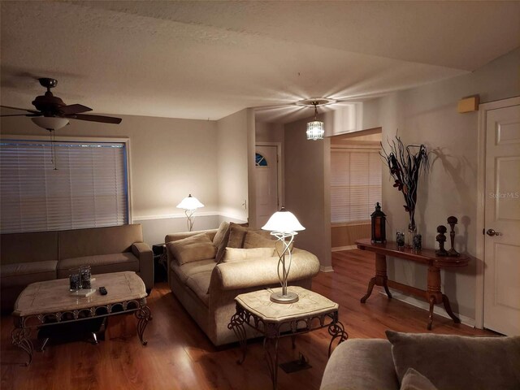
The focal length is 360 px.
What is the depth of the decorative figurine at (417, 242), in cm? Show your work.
Endpoints: (417, 233), (417, 251)
True size ≈ 20.0 cm
Size in pixels = 251 - 233 = 18 px
Depth = focal length × true size / size in pixels = 360 × 20.0 / 18 = 400.0 cm
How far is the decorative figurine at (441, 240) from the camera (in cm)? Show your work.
Endpoints: (441, 225), (441, 255)
True size ≈ 30.8 cm
Size in pixels = 255 - 225 = 30 px
Depth = focal length × true size / size in pixels = 360 × 30.8 / 30 = 369.6 cm
